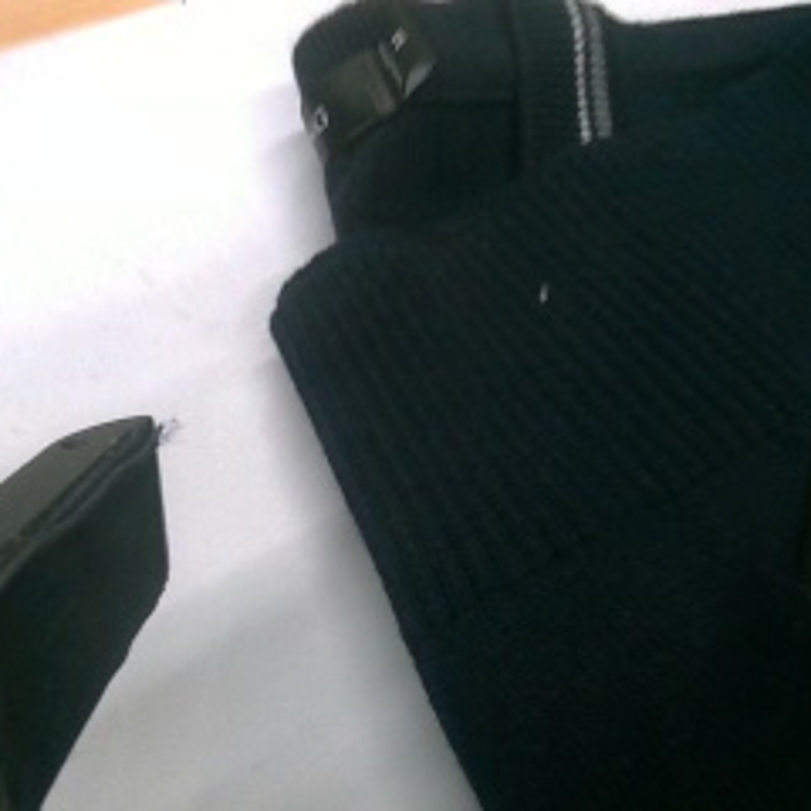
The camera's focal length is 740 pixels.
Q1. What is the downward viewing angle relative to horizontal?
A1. 59°

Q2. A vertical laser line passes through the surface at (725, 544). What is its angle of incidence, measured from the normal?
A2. 1°

